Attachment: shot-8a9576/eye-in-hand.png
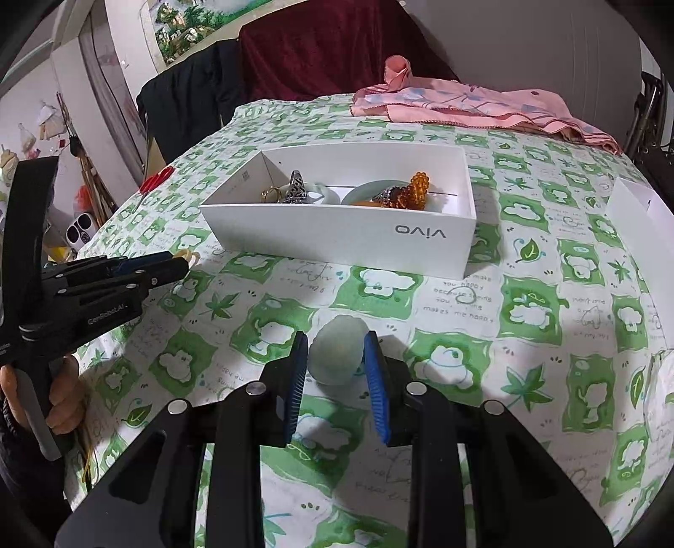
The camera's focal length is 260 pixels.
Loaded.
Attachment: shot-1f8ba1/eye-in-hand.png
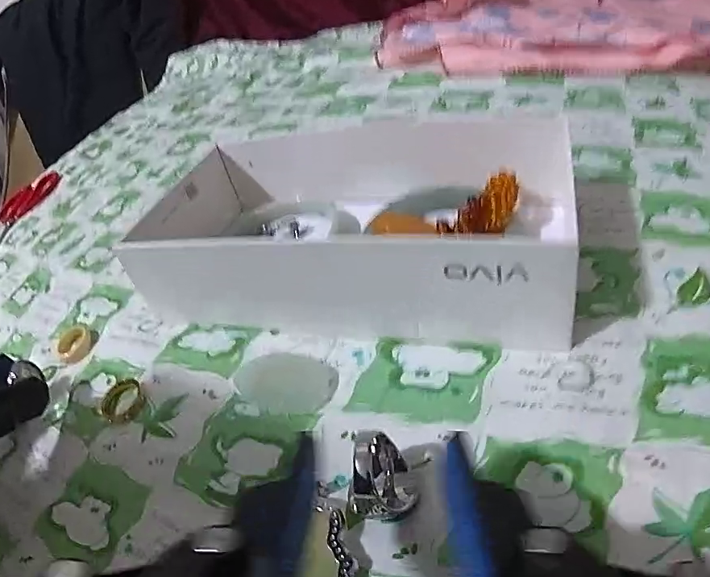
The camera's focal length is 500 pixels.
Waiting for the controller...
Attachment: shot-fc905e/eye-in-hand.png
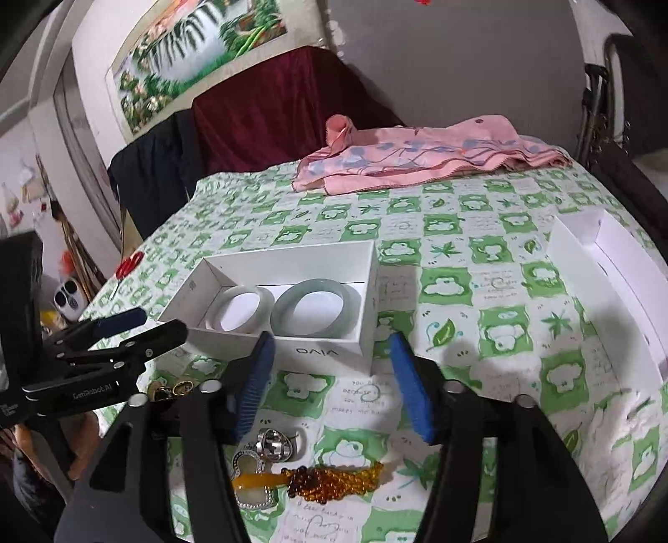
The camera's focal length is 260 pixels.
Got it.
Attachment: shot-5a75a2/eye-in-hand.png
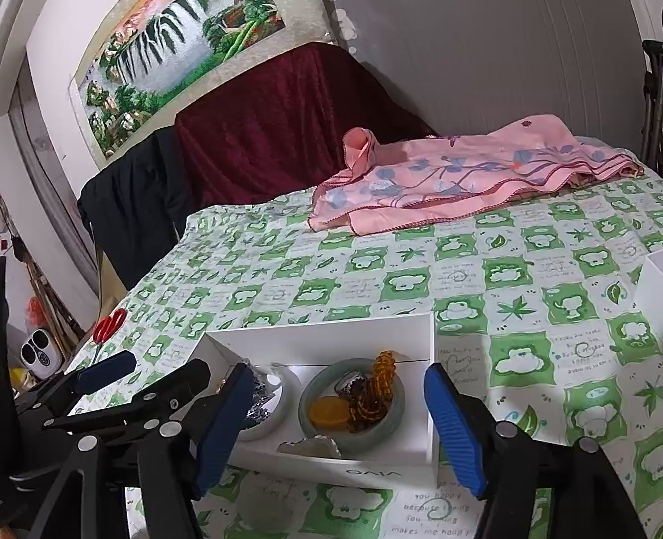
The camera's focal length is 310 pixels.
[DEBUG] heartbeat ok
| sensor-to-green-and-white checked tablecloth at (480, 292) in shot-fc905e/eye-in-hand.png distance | 0.183 m |
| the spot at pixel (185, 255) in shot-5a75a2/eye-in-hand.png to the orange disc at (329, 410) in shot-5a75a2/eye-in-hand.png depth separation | 0.372 m |
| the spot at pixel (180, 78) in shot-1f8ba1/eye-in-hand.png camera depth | 0.671 m |
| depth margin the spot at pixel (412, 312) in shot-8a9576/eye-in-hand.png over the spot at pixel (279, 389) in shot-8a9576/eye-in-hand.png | 0.056 m |
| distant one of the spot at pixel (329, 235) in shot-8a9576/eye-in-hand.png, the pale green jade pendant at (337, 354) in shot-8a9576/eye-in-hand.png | the spot at pixel (329, 235) in shot-8a9576/eye-in-hand.png |
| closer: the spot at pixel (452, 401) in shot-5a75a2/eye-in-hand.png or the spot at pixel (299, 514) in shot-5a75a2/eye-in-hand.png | the spot at pixel (452, 401) in shot-5a75a2/eye-in-hand.png |
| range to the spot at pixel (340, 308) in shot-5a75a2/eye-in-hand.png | 0.276 m |
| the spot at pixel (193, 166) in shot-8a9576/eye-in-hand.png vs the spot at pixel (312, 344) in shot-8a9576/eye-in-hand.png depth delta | 0.267 m |
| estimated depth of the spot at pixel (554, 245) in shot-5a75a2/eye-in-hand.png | 0.239 m |
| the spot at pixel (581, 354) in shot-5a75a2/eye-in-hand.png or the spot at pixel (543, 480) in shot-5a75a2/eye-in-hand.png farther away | the spot at pixel (581, 354) in shot-5a75a2/eye-in-hand.png |
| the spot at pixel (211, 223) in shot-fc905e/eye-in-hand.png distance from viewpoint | 0.445 m |
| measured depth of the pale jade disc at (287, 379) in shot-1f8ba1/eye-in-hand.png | 0.178 m |
